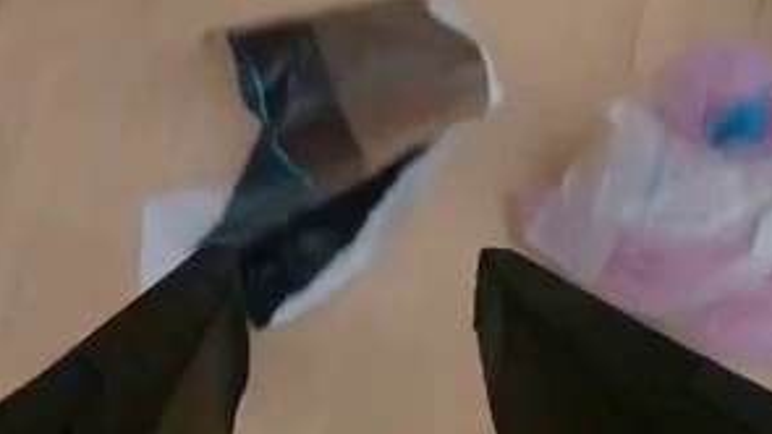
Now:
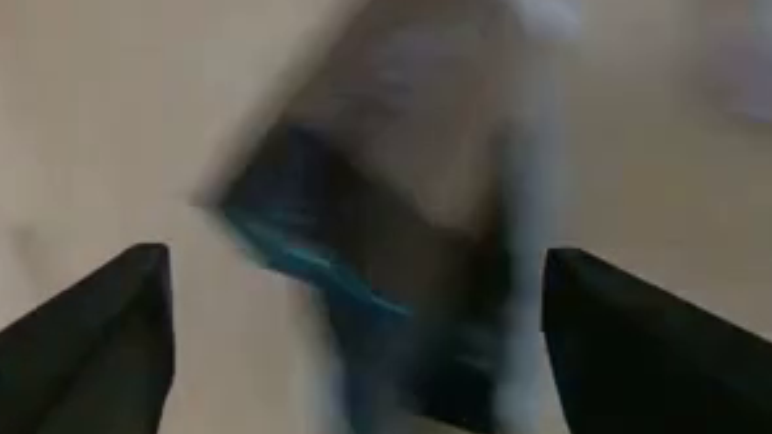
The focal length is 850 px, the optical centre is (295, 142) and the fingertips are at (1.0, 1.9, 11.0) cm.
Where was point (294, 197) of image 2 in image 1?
[284, 80]
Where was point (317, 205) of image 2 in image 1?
[293, 89]
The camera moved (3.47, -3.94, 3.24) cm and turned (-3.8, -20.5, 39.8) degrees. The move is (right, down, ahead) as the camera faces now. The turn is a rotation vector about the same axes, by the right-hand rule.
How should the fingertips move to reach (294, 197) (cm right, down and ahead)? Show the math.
In image 1: (284, 80)
Lens distortion: small
Corrected for the turn = (284, 80) rotated by (3.8, 20.5, -39.8) degrees = (515, -61)
Parallax in y = -61 - 197 = -258 px
Pixels from centre = -61 - 142 = -203 px
Depth = (focal length * move down - pixels from centre * move ahead) / parallax = (850 * (-3.94) - (-203) * 3.24) / (-258) = (-3349 - (-657.72)) / (-258) = -2691.28 / (-258) = 10.4 cm
Right of the camera = (x - centre x) * depth / focal length = (294 - 295) * 10.4 / 850 = 0.0 cm
Down from the camera = (y - centre y) * depth / focal length = (197 - 142) * 10.4 / 850 = 0.7 cm
Offset = (right, down, depth) - fingertips = (0.0, 0.7, 10.4) - (1.0, 1.9, 11.0) = (-1.0, -1.2, -0.6) cm
Would the fingertips close on that exact spot? maybe
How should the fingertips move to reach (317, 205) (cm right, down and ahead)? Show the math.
In image 1: (293, 89)
Lens distortion: small
Corrected for the turn = (293, 89) rotated by (3.8, 20.5, -39.8) degrees = (529, -60)
Parallax in y = -60 - 205 = -265 px
Pixels from centre = -60 - 142 = -202 px
Depth = (focal length * move down - pixels from centre * move ahead) / parallax = (850 * (-3.94) - (-202) * 3.24) / (-265) = (-3349 - (-654.48)) / (-265) = -2694.52 / (-265) = 10.2 cm
Right of the camera = (x - centre x) * depth / focal length = (317 - 295) * 10.2 / 850 = 0.3 cm
Down from the camera = (y - centre y) * depth / focal length = (205 - 142) * 10.2 / 850 = 0.8 cm
Offset = (right, down, depth) - fingertips = (0.3, 0.8, 10.2) - (1.0, 1.9, 11.0) = (-0.7, -1.1, -0.8) cm
Would the fingertips close on that exact spot? maybe
